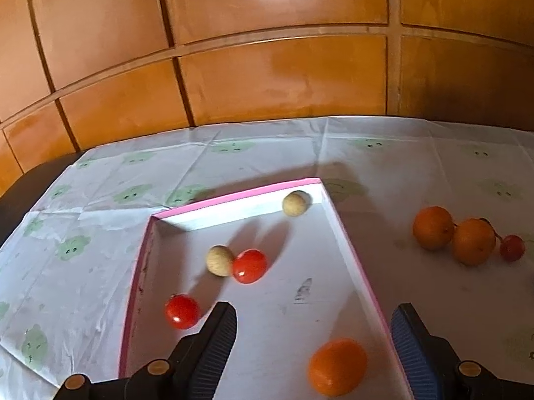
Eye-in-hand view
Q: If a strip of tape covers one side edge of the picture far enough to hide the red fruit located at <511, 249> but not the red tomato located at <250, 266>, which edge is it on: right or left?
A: Right
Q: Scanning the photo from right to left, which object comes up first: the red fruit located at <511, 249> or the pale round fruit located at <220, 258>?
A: The red fruit
